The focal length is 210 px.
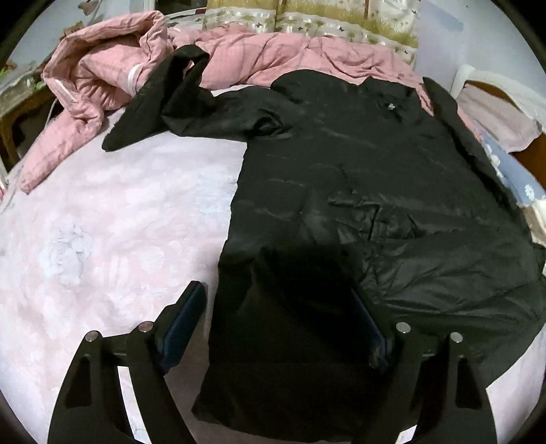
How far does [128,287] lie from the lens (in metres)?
0.11

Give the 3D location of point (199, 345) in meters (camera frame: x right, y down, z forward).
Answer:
(-0.039, 0.063, 0.095)

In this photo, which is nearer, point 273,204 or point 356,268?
point 356,268

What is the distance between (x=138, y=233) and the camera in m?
0.14

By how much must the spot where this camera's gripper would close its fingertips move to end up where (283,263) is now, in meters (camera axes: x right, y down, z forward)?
(0.007, -0.014, -0.008)

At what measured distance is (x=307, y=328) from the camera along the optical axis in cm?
10.0

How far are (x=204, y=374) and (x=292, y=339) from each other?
0.05 meters

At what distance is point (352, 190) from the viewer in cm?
17.1

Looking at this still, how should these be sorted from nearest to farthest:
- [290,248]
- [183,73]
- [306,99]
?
[290,248]
[183,73]
[306,99]

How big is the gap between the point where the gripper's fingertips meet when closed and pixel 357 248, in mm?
62

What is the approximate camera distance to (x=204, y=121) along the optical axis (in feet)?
0.80

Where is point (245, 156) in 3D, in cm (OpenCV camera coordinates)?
(-2.6, -7.1, 20.1)

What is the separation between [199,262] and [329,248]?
0.276ft

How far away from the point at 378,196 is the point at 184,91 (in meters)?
0.26

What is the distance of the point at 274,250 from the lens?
0.415 feet

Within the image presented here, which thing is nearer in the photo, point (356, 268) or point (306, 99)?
point (356, 268)

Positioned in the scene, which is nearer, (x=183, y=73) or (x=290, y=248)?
(x=290, y=248)

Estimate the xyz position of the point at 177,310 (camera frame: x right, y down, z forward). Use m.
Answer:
(-0.043, 0.038, 0.084)

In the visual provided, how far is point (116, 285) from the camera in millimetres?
110

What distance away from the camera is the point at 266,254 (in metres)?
0.12

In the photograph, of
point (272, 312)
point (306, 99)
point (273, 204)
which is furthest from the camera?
point (306, 99)

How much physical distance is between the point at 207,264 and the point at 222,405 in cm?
8.5

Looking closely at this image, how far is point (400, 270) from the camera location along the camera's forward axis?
12.0 cm

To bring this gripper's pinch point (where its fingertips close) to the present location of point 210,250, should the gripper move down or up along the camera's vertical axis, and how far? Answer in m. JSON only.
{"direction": "up", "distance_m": 0.020}

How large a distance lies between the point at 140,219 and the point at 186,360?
0.12m

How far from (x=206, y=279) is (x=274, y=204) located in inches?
2.85

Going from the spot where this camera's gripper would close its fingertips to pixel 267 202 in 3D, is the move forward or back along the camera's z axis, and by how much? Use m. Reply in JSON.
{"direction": "forward", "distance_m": 0.026}
